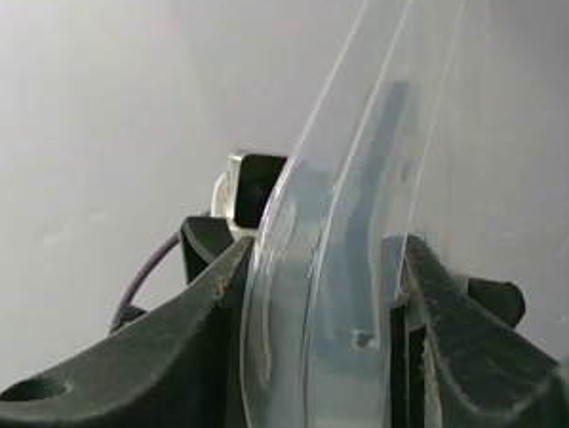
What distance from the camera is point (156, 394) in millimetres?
73

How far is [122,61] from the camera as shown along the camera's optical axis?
2.857 feet

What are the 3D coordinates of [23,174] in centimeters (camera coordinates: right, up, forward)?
(-29.8, 4.7, 89.6)

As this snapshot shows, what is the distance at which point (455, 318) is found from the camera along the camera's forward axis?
0.315ft

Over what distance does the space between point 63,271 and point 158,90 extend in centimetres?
23.6

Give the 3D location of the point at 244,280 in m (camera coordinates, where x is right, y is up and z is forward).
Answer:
(-0.006, -0.011, 0.123)

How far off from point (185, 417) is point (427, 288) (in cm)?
4.8

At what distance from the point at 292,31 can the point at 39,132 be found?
0.314 meters

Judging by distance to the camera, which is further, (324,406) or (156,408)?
(324,406)

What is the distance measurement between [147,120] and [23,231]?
193mm

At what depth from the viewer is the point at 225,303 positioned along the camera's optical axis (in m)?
0.106

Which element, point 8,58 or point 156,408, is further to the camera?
point 8,58

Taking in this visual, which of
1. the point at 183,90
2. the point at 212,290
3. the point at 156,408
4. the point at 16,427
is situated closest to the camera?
the point at 16,427

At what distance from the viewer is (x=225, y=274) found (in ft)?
0.390

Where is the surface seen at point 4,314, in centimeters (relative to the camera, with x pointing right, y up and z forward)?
(-32.1, -11.5, 91.3)

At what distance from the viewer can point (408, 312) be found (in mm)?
102

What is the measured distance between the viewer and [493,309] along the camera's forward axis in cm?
30.7

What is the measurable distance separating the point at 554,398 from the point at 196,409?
45 mm

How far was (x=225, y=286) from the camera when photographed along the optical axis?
0.370 ft

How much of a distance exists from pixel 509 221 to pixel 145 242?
0.415 metres

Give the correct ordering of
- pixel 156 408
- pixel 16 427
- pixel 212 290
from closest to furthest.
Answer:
pixel 16 427
pixel 156 408
pixel 212 290

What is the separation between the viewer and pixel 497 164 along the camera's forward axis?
2.714 ft

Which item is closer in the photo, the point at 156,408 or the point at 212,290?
the point at 156,408
